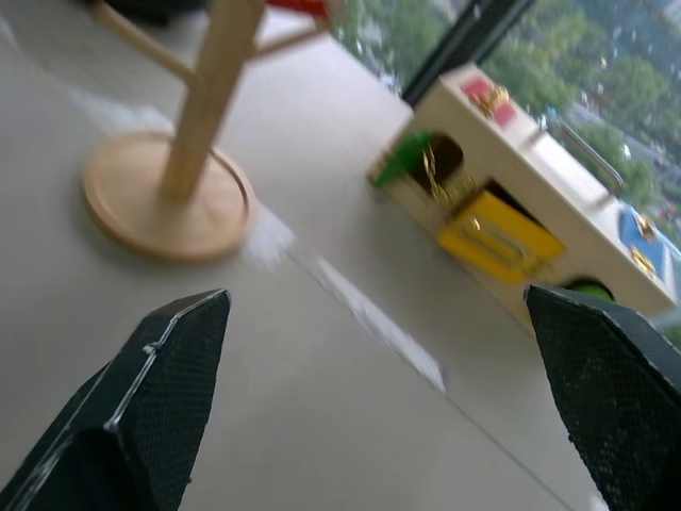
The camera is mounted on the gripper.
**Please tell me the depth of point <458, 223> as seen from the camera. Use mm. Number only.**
390

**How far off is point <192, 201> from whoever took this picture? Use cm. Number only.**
31.4

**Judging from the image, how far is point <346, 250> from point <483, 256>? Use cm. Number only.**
13.8

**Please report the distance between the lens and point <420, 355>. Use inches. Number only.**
13.8

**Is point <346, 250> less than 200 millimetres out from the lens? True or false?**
False

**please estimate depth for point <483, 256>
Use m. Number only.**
0.409

